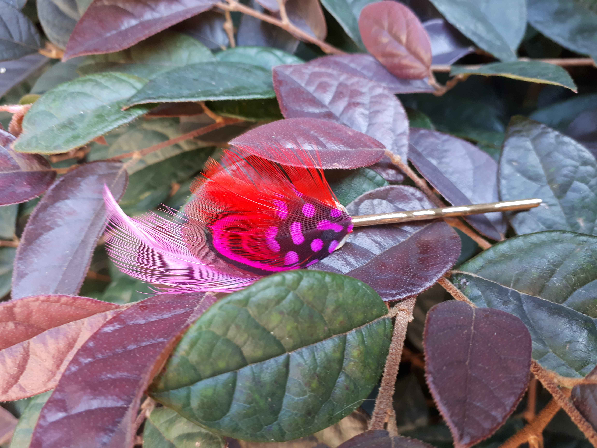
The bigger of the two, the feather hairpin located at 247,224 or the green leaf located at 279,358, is the feather hairpin.
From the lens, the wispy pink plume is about 11.7cm away.
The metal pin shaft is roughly 0.2cm across.
